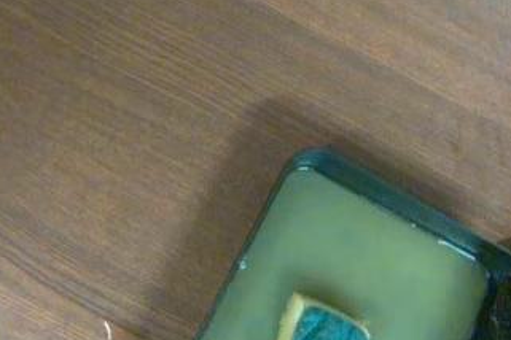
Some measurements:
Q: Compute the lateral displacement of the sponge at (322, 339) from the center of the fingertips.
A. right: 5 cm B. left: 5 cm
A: A
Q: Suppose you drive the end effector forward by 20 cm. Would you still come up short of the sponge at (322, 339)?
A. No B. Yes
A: A
